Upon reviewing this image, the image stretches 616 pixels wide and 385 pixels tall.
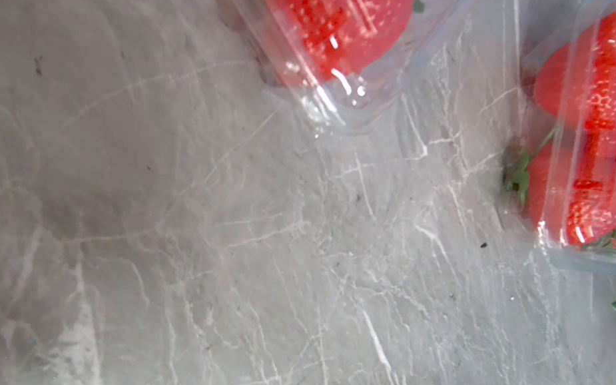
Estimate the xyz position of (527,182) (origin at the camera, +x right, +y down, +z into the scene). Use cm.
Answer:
(9.4, -0.2, 22.2)

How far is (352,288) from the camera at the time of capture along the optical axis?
0.178 metres

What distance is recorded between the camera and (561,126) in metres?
0.210

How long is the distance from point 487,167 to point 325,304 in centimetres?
10.5

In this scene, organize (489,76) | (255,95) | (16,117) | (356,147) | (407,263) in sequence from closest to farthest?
1. (16,117)
2. (255,95)
3. (356,147)
4. (407,263)
5. (489,76)

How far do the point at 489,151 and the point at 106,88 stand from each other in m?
0.172

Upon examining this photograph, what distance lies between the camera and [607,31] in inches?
8.28

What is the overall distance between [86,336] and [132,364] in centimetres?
1.7

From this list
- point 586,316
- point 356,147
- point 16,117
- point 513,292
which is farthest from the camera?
point 586,316

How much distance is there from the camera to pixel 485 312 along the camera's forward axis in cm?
23.3

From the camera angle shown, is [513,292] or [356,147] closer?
[356,147]

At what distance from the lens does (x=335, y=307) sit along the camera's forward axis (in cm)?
17.2

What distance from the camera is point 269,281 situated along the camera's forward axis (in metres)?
0.153

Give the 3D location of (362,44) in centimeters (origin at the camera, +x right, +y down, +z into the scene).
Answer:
(1.2, -3.4, 12.6)

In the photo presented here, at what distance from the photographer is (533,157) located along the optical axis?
0.727ft

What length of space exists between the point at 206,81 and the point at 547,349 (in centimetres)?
24.4

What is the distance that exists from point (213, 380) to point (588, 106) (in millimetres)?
178

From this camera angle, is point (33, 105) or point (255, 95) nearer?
point (33, 105)

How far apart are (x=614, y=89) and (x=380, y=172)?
98 mm

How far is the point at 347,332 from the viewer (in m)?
0.177

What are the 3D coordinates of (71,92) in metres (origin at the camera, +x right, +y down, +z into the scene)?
(-0.062, -0.024, 0.113)

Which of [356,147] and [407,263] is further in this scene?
[407,263]

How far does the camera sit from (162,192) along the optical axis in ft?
0.422
